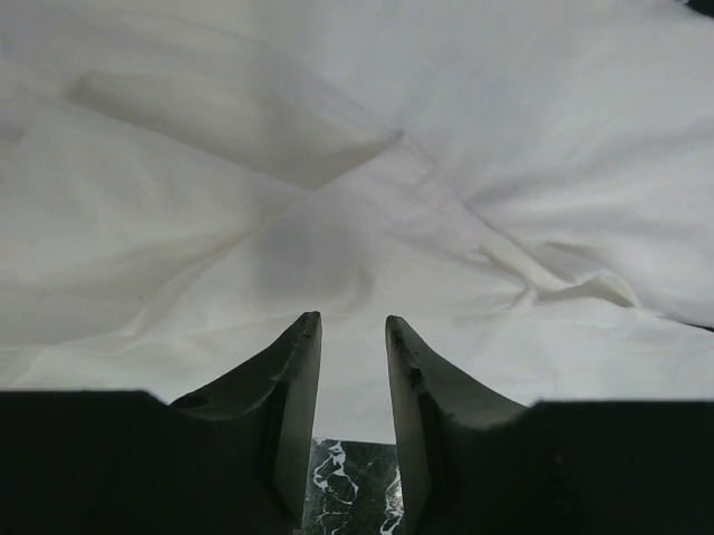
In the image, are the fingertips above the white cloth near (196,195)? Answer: No.
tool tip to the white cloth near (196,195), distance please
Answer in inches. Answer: ~3.0 in.
